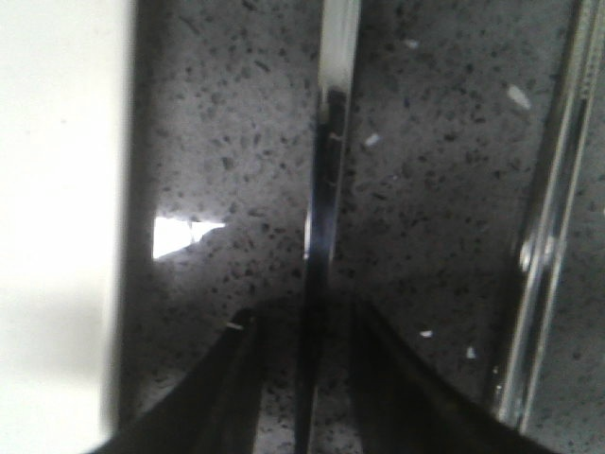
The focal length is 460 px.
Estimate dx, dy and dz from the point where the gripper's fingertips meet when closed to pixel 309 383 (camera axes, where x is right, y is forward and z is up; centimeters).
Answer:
(0.0, 1.1, -1.4)

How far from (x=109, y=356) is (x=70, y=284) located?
2.1 cm

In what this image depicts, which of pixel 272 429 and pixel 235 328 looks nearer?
pixel 235 328

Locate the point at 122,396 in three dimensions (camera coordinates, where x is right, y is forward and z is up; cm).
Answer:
(-4.7, 12.4, -4.8)

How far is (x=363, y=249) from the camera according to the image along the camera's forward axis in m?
0.121

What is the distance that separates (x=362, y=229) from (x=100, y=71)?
73mm

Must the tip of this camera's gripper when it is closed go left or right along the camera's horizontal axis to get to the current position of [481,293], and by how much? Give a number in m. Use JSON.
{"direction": "right", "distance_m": 0.046}

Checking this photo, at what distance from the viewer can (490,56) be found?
114 millimetres

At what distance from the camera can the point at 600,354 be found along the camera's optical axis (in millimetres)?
131

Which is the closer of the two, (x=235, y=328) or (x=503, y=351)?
(x=235, y=328)

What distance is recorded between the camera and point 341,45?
11.1cm

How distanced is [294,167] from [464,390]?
78 millimetres

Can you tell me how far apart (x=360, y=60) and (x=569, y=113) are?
0.054 metres

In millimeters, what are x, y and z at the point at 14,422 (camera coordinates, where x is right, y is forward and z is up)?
(-75, 123, -54)

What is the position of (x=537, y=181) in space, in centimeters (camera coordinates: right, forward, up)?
(6.1, 12.0, 0.9)

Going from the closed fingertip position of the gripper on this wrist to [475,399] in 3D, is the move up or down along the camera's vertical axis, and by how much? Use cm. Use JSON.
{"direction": "down", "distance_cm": 1.9}

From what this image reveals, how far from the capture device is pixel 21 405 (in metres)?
0.122

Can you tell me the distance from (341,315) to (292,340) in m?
0.015

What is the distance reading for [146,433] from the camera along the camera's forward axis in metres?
0.066

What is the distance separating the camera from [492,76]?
0.115 m

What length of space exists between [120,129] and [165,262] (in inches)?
1.35

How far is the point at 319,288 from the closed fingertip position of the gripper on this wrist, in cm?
1.5

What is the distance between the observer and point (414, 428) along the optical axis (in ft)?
0.219

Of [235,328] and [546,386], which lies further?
[546,386]

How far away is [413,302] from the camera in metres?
0.125
